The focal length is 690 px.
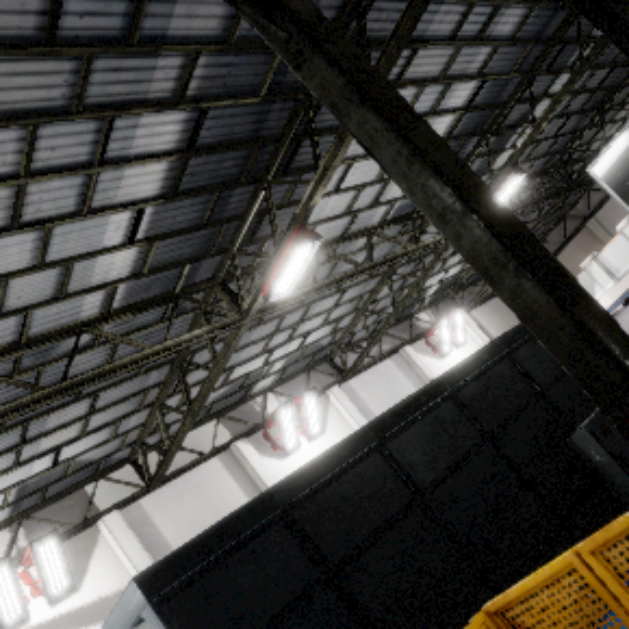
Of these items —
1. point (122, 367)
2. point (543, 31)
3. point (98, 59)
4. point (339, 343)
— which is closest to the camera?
point (98, 59)

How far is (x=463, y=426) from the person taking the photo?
38.6 feet

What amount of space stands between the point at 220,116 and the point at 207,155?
0.79 meters

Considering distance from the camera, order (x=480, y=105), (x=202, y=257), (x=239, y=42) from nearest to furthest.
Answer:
(x=239, y=42) → (x=202, y=257) → (x=480, y=105)

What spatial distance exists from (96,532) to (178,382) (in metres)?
4.25

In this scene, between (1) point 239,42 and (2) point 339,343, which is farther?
(2) point 339,343

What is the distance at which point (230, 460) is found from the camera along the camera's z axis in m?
21.0

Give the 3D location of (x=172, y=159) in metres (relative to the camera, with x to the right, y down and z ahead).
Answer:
(-1.97, -2.28, 10.67)

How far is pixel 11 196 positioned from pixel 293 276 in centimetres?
498

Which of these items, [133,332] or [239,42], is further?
[133,332]

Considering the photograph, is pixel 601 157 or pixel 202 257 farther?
pixel 601 157

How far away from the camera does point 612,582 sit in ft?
12.0

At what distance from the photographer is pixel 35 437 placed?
608 inches

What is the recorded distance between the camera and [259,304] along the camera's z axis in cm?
1404

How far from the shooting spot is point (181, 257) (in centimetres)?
1323

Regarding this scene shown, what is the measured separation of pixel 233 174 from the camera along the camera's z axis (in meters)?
12.1

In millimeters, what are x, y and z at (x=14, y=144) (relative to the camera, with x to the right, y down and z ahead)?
(-3373, -1995, 8827)

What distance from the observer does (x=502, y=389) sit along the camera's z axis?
12.7 meters

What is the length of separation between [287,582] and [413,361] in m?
17.6

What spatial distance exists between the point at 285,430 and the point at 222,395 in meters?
2.18

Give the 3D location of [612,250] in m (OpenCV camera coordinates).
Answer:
(8.97, -1.92, 19.49)

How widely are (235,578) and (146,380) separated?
8.52 m

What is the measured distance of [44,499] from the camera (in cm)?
1859
